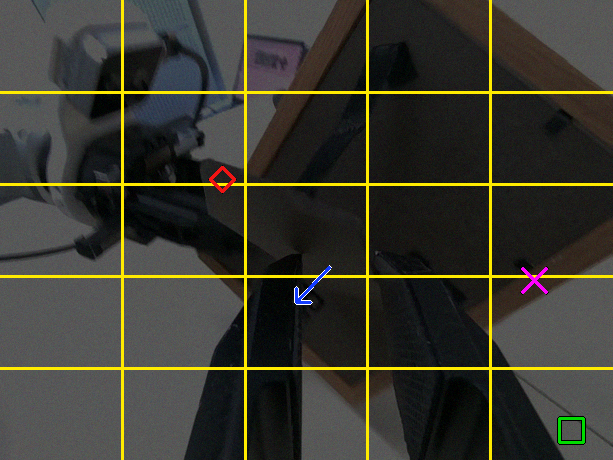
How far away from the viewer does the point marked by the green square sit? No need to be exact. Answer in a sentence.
From where the picture was taken, the point marked by the green square is about 23 centimetres away.
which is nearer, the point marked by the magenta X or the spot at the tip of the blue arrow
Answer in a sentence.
Between the spot at the tip of the blue arrow and the point marked by the magenta X, the nearer to the camera turns out to be the spot at the tip of the blue arrow.
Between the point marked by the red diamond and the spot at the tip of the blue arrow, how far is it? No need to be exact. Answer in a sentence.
The estimated distance from the point marked by the red diamond to the spot at the tip of the blue arrow is 4 centimetres.
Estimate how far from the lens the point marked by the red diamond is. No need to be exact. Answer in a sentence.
From the look of it, the point marked by the red diamond is 10 centimetres from the camera.
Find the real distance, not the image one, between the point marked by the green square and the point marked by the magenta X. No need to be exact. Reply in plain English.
Straight-line distance, the point marked by the green square to the point marked by the magenta X: 17 centimetres.
